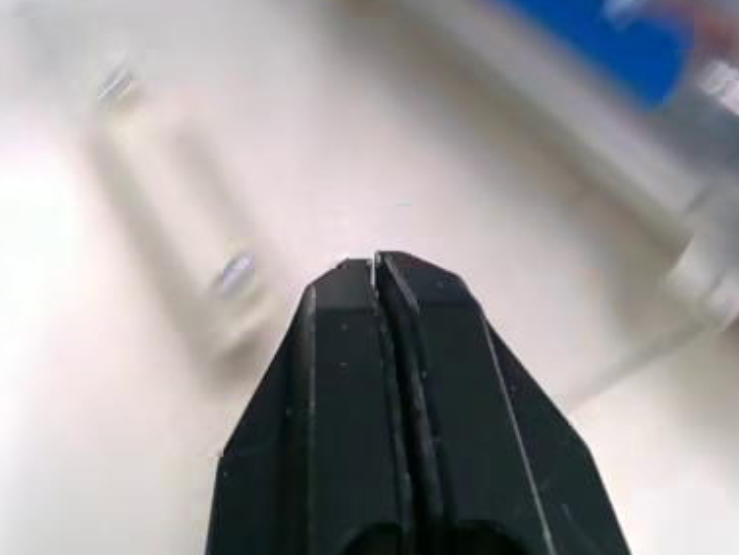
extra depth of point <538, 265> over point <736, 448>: 0.040 m
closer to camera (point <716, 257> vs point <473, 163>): Point <716, 257>
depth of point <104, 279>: 0.233 m
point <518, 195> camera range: 0.254 m
